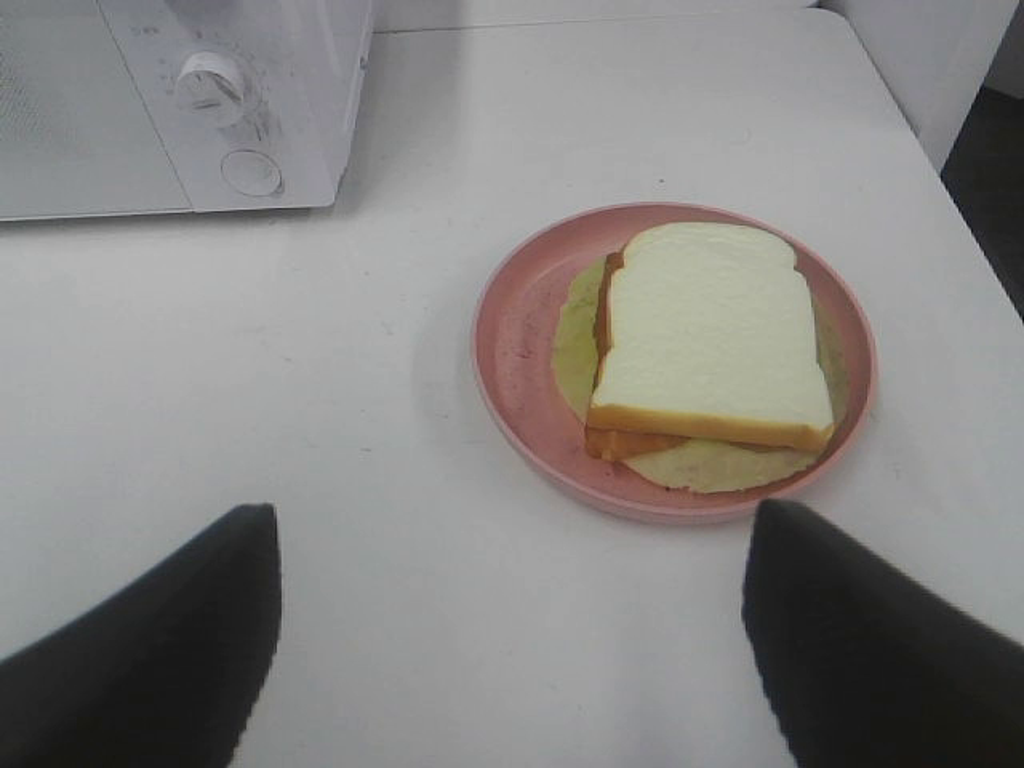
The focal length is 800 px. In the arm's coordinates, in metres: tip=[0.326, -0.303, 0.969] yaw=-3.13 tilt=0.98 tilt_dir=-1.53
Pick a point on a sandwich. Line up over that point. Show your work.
Sandwich: pixel (708, 343)
Spot straight below the gripper: below the image
Offset right in the image ≈ 0.092 m
Offset up in the image ≈ 0.183 m
Image right, in the arm's axes = (cos(yaw), sin(yaw)) = (cos(-3.13), sin(-3.13)) = (-1.000, -0.012)
Image up, in the arm's axes = (-sin(yaw), cos(yaw)) = (0.012, -1.000)
Move = offset right × image right + offset up × image up = 0.092 × (-1.000, -0.012) + 0.183 × (0.012, -1.000) = (-0.090, -0.184) m
Goal = tip + move = (0.326, -0.303) + (-0.090, -0.184) = (0.236, -0.487) m
Distance to move = √((-0.090)² + (-0.184)²) = 0.205 m
Lined up already (within 0.02 m)? 0.205 ≥ 0.02, so no
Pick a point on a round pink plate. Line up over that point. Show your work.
Round pink plate: pixel (520, 360)
Spot straight below the gripper: below the image
Offset right in the image ≈ 0.001 m
Offset up in the image ≈ 0.208 m
Image right, in the arm's axes = (cos(yaw), sin(yaw)) = (cos(-3.13), sin(-3.13)) = (-1.000, -0.012)
Image up, in the arm's axes = (-sin(yaw), cos(yaw)) = (0.012, -1.000)
Move = offset right × image right + offset up × image up = 0.001 × (-1.000, -0.012) + 0.208 × (0.012, -1.000) = (0.001, -0.208) m
Goal = tip + move = (0.326, -0.303) + (0.001, -0.208) = (0.327, -0.511) m
Distance to move = √(0.001² + (-0.208)²) = 0.208 m
Lined up already (within 0.02 m)? 0.208 ≥ 0.02, so no
